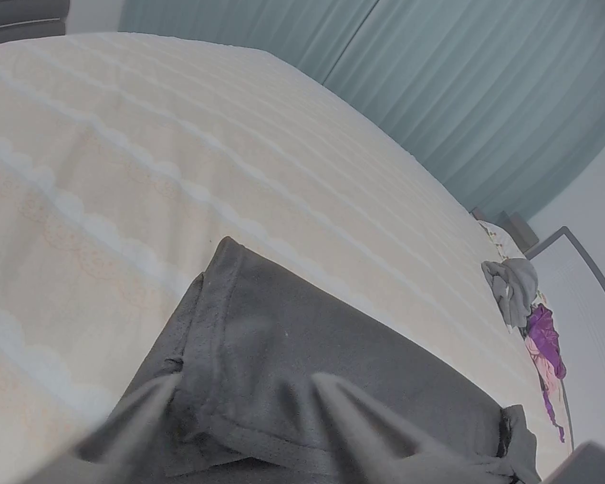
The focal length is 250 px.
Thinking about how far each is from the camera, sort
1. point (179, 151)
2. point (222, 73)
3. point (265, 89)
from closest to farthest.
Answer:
point (179, 151)
point (222, 73)
point (265, 89)

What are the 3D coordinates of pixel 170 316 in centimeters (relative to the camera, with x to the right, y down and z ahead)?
(-6.7, 3.9, 11.3)

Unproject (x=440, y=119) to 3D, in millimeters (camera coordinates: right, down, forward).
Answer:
(801, -688, 1278)

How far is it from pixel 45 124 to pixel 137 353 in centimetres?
20.4

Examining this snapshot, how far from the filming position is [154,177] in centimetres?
16.1

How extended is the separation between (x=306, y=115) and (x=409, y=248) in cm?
33.9

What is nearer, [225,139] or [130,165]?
[130,165]

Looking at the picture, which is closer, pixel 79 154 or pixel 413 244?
pixel 79 154

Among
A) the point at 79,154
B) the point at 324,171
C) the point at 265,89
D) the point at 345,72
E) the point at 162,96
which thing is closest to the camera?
the point at 79,154

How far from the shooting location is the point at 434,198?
2.541ft

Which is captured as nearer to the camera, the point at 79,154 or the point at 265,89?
the point at 79,154

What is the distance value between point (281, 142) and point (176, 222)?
0.22 m

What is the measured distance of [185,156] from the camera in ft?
0.65

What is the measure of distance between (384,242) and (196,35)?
181.6cm

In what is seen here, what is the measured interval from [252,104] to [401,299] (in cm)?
35.8

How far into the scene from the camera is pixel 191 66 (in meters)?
0.37

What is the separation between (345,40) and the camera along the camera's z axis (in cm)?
114.4

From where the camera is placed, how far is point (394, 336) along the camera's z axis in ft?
0.66

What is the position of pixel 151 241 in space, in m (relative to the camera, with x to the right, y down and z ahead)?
(-0.090, -0.001, 0.131)

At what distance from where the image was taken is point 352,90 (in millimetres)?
1295

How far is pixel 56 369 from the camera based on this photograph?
63 millimetres

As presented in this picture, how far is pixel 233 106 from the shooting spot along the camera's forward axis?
1.075ft

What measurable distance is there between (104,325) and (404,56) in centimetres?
159.5
